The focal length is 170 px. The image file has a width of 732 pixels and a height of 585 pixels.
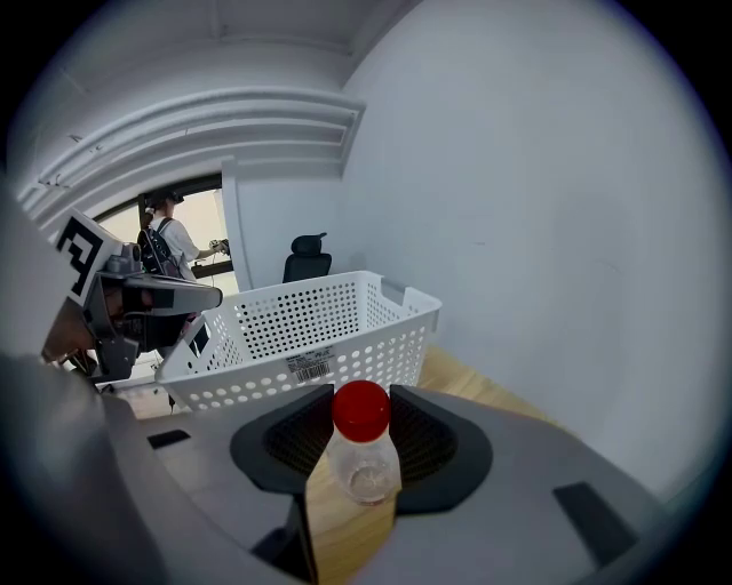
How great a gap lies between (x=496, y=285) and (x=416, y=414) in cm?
64.8

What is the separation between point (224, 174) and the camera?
0.95 m

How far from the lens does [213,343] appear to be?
0.23 meters

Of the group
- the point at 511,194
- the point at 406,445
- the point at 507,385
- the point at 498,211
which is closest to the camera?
the point at 406,445

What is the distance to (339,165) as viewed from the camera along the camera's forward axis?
4.383ft

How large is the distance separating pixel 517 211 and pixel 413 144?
605 mm

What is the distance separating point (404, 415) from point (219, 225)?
6.484 feet

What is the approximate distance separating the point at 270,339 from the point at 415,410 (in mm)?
378

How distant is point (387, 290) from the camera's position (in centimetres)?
36.5

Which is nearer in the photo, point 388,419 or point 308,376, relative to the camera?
point 388,419

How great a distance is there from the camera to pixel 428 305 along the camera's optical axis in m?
0.24

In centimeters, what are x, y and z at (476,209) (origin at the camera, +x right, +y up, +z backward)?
(40.9, 32.7, -53.5)

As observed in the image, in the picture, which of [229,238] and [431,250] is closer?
[431,250]

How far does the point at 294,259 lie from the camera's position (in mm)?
1246

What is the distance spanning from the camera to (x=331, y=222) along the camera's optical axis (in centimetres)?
148.1

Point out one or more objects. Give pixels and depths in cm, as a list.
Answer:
- red cap (361, 410): 9.0 cm
- wooden table (458, 378): 37.9 cm

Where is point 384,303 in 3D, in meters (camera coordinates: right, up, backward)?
(0.039, -0.011, -0.349)

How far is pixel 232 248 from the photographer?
3.853 ft
